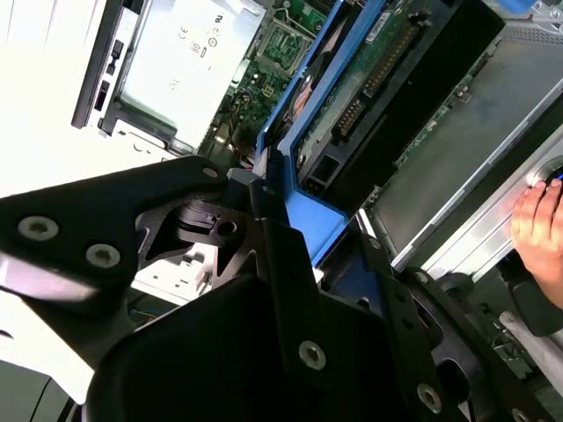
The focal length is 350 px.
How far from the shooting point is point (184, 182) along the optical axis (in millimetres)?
98

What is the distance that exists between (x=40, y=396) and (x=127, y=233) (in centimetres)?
132.5

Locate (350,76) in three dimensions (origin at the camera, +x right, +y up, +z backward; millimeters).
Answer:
(28, 52, -136)

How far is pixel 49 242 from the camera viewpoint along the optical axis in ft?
0.212

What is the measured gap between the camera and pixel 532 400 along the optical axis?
0.089 m

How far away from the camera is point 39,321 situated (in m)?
0.063

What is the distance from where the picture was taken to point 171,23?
0.261 meters

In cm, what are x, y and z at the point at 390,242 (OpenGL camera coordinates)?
(12.9, -3.9, -41.0)

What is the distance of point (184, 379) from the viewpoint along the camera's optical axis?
5.8 centimetres

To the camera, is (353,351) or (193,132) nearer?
(353,351)

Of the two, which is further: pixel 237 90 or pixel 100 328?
pixel 237 90

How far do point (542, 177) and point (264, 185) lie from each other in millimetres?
543

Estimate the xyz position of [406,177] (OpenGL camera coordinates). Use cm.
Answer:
(16.4, 4.2, -45.0)

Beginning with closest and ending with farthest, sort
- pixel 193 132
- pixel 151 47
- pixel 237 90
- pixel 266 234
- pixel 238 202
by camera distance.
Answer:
1. pixel 266 234
2. pixel 238 202
3. pixel 151 47
4. pixel 193 132
5. pixel 237 90

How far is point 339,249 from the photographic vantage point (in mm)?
132

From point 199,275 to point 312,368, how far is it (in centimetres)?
53.8

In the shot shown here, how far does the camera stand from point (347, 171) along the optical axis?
0.133 metres

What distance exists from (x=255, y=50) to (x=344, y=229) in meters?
0.308

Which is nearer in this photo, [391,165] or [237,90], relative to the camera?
[391,165]

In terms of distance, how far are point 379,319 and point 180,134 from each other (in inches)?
10.25

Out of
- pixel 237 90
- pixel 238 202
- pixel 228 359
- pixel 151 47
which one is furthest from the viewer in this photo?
pixel 237 90

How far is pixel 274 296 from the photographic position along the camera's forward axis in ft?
0.246
